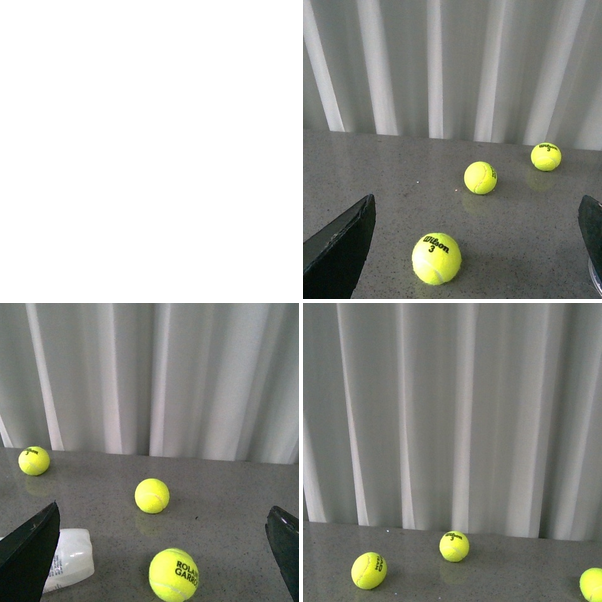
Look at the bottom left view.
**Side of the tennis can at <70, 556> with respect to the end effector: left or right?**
The answer is left.

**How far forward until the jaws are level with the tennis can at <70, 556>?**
14.6 cm in the pointing direction.

